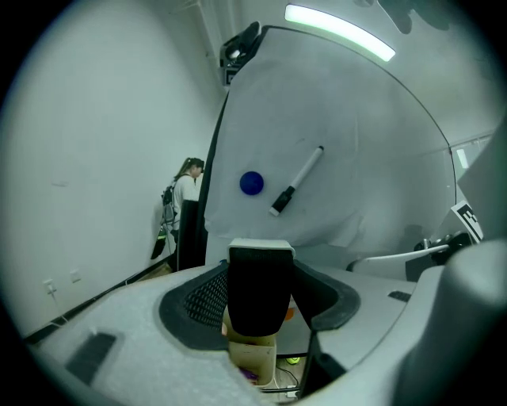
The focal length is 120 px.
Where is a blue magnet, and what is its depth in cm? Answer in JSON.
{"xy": [252, 183], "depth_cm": 14.5}
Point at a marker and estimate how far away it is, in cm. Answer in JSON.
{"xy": [298, 180], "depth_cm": 14.4}
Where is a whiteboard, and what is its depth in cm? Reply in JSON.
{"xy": [340, 134], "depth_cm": 14.4}
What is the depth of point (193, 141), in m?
1.71
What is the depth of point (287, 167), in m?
0.15
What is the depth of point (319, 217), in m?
0.15
